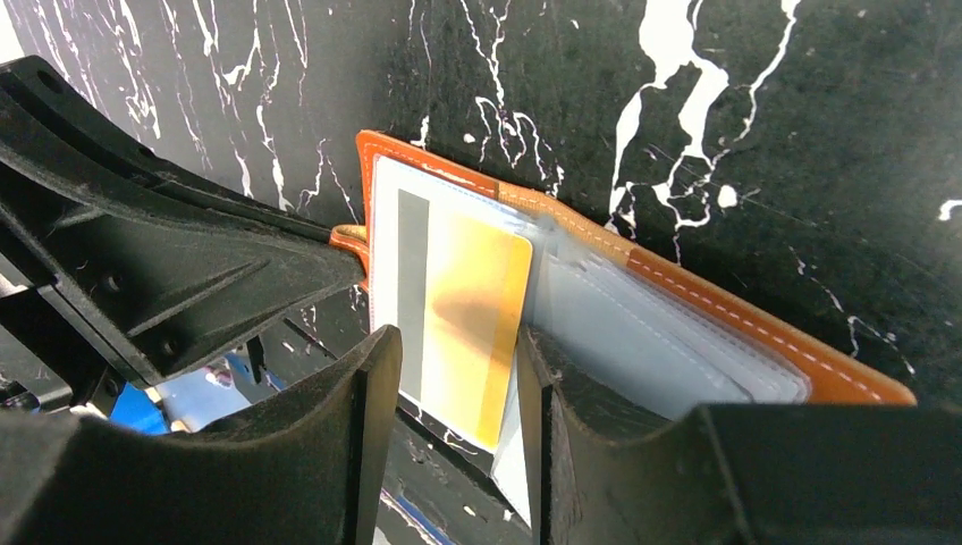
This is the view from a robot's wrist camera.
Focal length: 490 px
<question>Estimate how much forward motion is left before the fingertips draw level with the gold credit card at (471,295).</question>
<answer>1.0 centimetres</answer>
